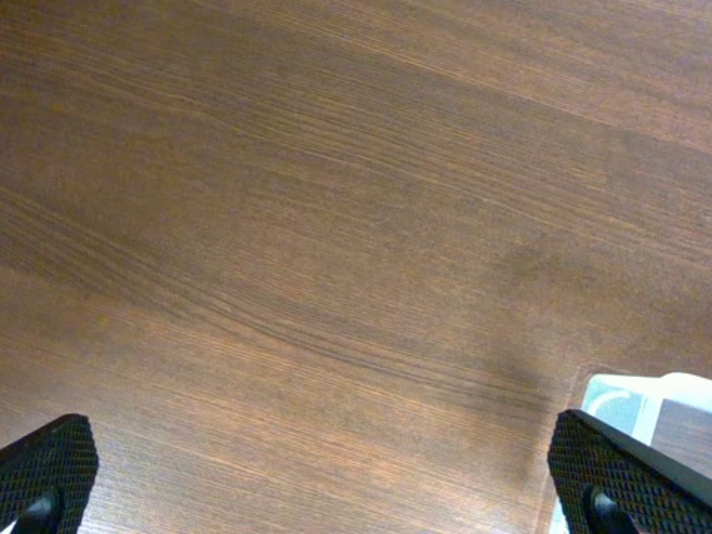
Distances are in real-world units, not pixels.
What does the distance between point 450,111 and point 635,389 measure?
28.3 cm

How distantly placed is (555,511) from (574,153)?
11.95 inches

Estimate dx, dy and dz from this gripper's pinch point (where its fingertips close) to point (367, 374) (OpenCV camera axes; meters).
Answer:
(0.015, 0.055, 0.307)

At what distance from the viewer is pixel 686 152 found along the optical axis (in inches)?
17.49

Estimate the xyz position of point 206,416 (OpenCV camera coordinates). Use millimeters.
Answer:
(-123, 123, 390)

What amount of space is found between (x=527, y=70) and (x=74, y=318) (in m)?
0.45

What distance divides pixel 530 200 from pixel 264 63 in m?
0.27

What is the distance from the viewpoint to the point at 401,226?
0.42 metres

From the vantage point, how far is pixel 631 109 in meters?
0.45

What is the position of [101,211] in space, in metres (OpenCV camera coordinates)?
(-0.221, -0.048, 0.404)

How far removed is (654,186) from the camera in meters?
0.44

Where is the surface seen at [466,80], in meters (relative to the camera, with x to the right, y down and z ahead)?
(0.099, -0.168, 0.439)

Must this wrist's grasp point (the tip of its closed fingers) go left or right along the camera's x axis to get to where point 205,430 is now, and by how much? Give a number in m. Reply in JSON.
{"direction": "left", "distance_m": 0.118}

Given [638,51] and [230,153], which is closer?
[230,153]

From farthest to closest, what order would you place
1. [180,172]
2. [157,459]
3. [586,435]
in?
[180,172] > [157,459] > [586,435]

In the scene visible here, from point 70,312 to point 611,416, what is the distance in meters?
0.46

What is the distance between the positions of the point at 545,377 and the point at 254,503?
261mm

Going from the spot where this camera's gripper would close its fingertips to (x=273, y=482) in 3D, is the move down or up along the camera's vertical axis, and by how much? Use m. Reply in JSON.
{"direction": "down", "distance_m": 0.142}

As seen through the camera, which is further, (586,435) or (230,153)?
(230,153)

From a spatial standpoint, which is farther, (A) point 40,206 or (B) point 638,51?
(B) point 638,51

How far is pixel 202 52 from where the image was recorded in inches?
16.82

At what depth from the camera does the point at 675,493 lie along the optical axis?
6.6 centimetres

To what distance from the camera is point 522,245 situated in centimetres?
42.4

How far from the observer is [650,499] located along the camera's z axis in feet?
0.23

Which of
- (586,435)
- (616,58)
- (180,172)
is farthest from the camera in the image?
(616,58)

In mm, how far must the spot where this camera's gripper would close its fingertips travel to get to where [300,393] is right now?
313

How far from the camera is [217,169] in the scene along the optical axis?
415mm
